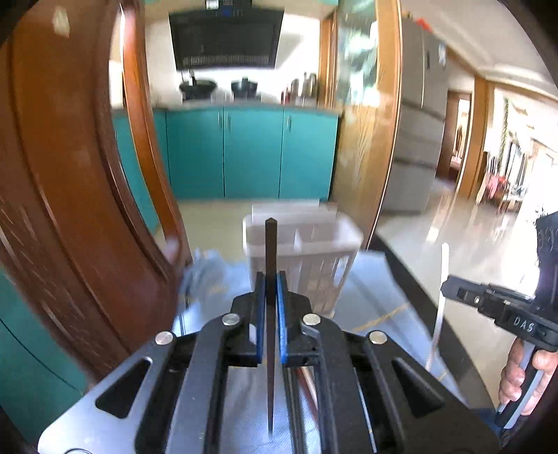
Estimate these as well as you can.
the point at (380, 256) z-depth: 49.8 centimetres
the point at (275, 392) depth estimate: 21.7 centimetres
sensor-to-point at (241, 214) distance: 156.4 centimetres
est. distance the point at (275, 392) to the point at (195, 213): 146.5 centimetres
